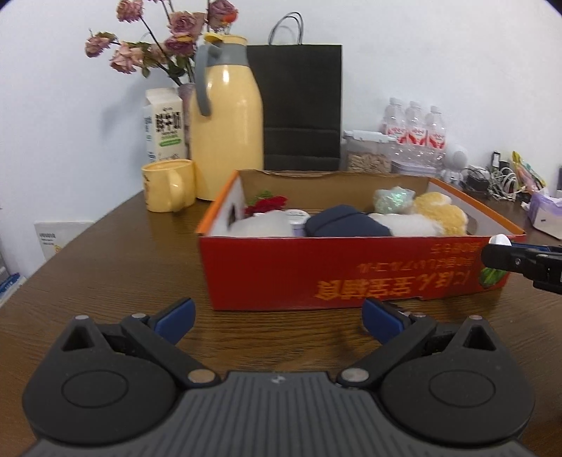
What depth would a depth sensor at the camera report for the point at 349,142? Answer: roughly 541 millimeters
Work out which of the point at 419,338 and the point at 443,228 is closer to the camera. Answer: the point at 419,338
what is distance of the point at 497,155 to the camera Answer: roughly 606 millimeters
Tell me the distance from the viewpoint to the point at 375,264. Answer: roughly 192 millimeters
Is the point at 213,170 in front of the point at 335,238, as seen from the camera? True or false? Answer: false
I want to know how far the point at 497,155 is from the point at 419,338. Answer: roughly 899 millimeters
Can you estimate how far the point at 213,170 is from the point at 375,264? Answer: roughly 345 millimeters
